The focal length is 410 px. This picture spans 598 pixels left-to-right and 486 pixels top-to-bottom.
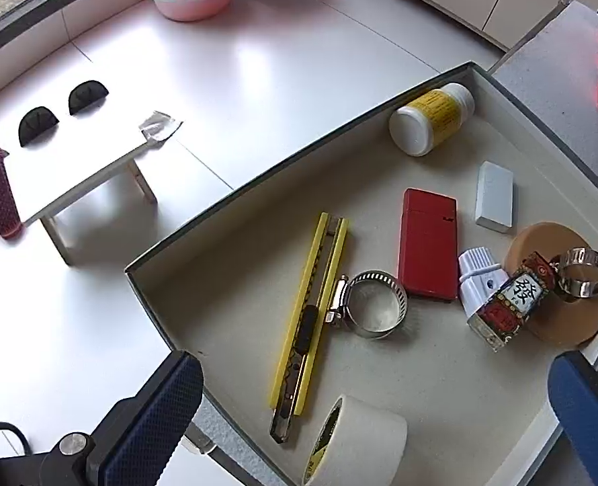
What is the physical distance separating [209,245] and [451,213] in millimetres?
144

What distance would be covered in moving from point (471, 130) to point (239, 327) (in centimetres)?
22.5

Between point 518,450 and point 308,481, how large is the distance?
12.5 centimetres

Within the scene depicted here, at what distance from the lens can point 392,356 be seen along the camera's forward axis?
0.21 m

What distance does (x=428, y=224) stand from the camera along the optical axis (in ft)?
0.77

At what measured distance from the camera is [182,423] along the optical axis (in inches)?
3.84

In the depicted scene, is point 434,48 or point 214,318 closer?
point 214,318

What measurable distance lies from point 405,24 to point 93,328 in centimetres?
128.5

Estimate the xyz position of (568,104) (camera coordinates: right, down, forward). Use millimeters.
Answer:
(267, -143, 337)

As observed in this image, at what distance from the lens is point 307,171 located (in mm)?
241

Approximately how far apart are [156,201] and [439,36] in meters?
1.05

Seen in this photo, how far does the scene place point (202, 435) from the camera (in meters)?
0.19

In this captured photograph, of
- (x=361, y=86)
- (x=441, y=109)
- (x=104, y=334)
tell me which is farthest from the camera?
(x=361, y=86)

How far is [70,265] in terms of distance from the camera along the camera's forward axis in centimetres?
78.2

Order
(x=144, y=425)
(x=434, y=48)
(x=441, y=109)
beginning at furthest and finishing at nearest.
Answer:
(x=434, y=48)
(x=441, y=109)
(x=144, y=425)

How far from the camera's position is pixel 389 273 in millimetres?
232

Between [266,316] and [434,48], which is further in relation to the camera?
[434,48]

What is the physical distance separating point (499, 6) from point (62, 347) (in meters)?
1.50

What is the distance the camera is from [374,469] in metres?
0.14

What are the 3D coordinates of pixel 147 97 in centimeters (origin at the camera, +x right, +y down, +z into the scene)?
(-41.3, -37.4, 99.6)

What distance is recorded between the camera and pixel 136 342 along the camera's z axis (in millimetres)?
731

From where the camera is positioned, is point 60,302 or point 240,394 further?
point 60,302

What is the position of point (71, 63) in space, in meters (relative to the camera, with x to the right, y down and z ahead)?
(-0.724, -0.530, 1.046)
